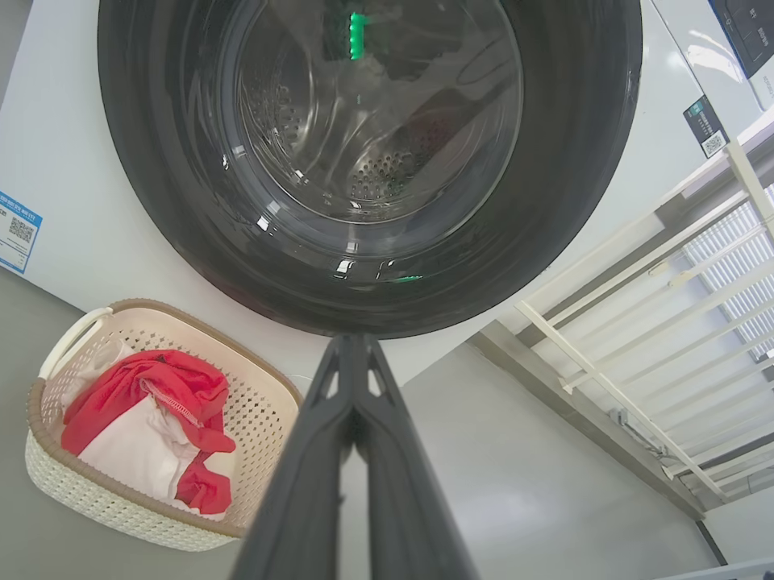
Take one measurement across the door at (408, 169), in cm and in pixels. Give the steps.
Real span: about 47.3 cm
Endpoints: (124, 169), (614, 169)
Span in the image = 614 - 124 = 490 px
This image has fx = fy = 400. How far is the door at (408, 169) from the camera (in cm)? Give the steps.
Distance = focal length * real span / span in the image = 400 * 47.3 / 490 = 38.6 cm
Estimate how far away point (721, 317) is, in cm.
157.1
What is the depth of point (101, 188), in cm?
43.5
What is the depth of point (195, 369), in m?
0.423
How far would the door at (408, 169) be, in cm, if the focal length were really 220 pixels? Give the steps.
Distance = focal length * real span / span in the image = 220 * 47.3 / 490 = 21.2 cm
